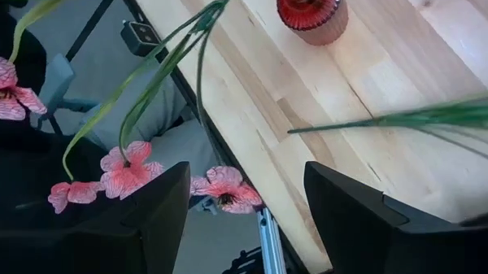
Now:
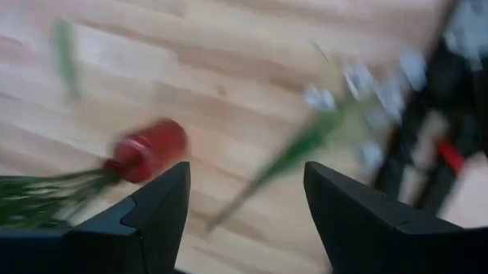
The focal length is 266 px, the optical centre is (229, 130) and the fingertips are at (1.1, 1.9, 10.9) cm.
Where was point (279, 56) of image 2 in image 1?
out of view
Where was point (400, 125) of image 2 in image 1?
out of view
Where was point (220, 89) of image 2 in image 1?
[425, 0]
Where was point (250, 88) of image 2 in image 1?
[468, 4]
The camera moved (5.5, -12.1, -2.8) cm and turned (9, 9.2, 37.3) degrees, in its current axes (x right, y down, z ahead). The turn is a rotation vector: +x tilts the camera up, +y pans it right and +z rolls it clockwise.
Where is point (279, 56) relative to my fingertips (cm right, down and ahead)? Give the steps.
Match in image 1: out of view, so can't triangulate
Estimated depth ≈ 31.4 cm
Right of the camera = (x − centre x) × depth / focal length = (279 − 229) × 31.4 / 266 = 5.9 cm
Down from the camera = (y − centre y) × depth / focal length = (56 − 130) × 31.4 / 266 = -8.7 cm
Offset = (right, down, depth) − fingertips = (5.9, -8.7, 31.4) − (1.1, 1.9, 10.9) = (4.8, -10.6, 20.5) cm
Is that point where the fingertips would close? no
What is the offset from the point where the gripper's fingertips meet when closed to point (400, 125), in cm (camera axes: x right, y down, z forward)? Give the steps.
Match in image 1: out of view, so can't triangulate
Estimated depth ≈ 29.5 cm
Right of the camera ≈ 19.3 cm
Down from the camera ≈ -0.5 cm
Offset = (right, down, depth) − fingertips = (19.3, -0.5, 29.5) − (1.1, 1.9, 10.9) = (18.2, -2.4, 18.6) cm
Is that point where the fingertips would close? no
